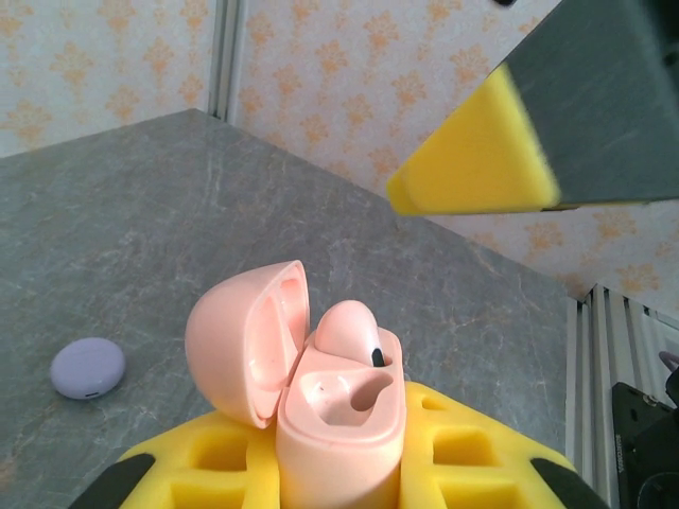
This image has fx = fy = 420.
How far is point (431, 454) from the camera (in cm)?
6.2
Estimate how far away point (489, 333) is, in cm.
48.6
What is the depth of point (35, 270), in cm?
38.8
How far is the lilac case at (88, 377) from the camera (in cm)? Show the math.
Actual span ≈ 4.8 cm
Endpoints: (88, 337), (88, 399)
Apparent span = 399 − 337 = 62 px
Depth = focal length × actual span ÷ apparent span = 420 × 4.8 ÷ 62 = 32.5 cm
